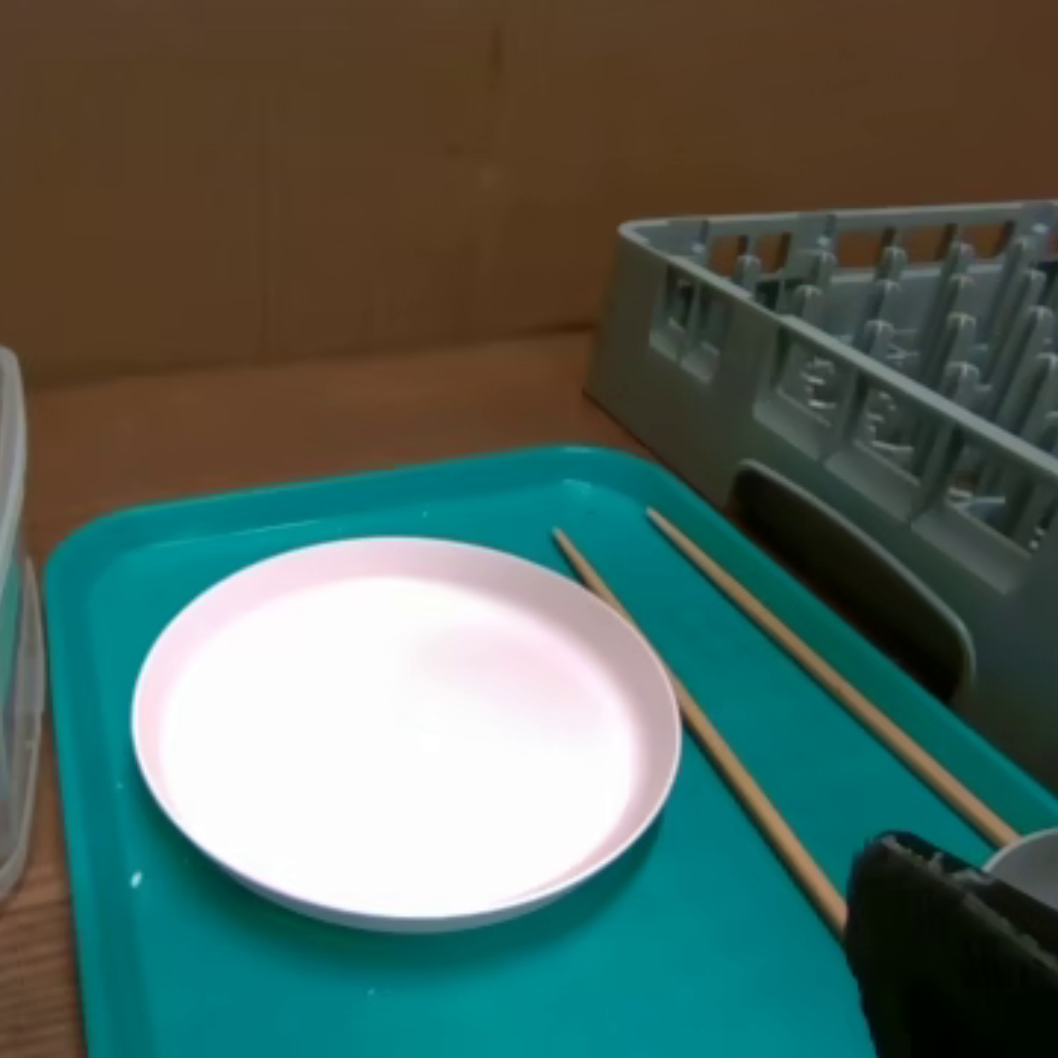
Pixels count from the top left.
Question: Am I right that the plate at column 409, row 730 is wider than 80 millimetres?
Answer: yes

